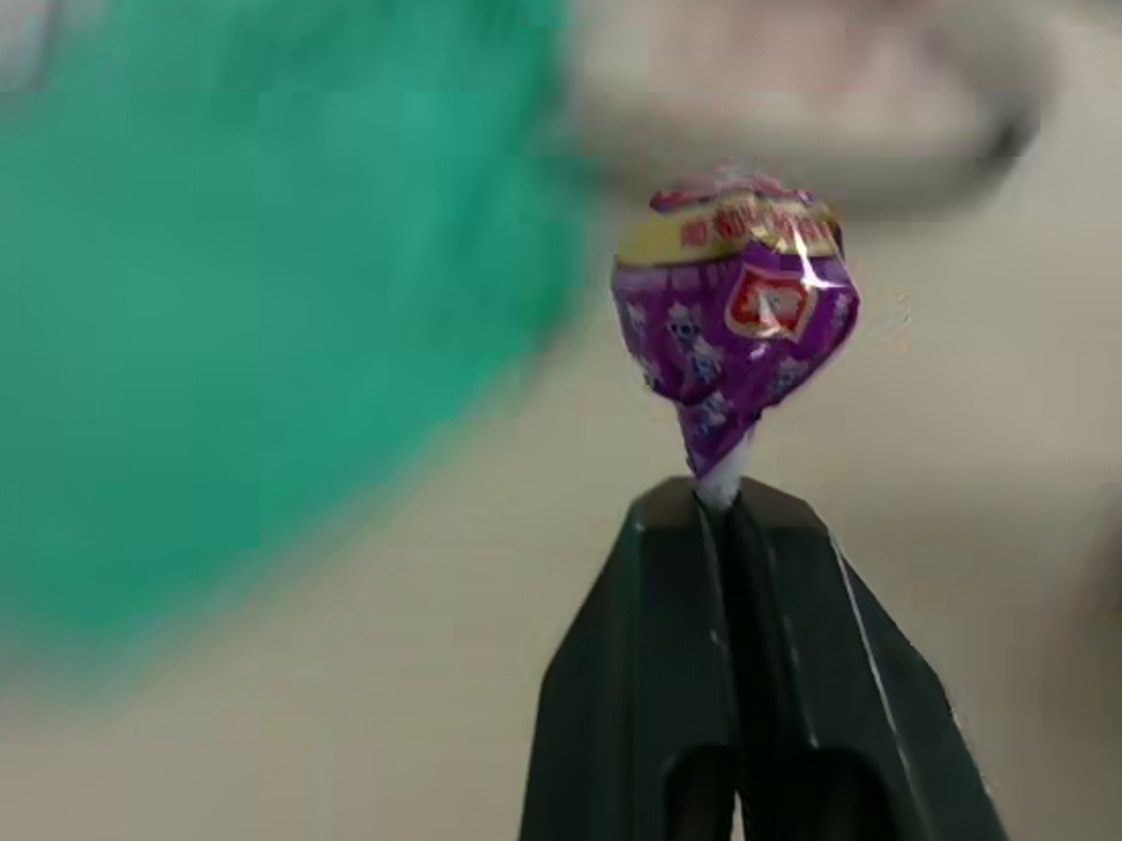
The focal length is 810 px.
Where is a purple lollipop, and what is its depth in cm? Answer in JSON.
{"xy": [736, 318], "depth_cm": 8.4}
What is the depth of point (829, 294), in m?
0.086
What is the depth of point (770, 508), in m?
0.085
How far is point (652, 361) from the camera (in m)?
0.090
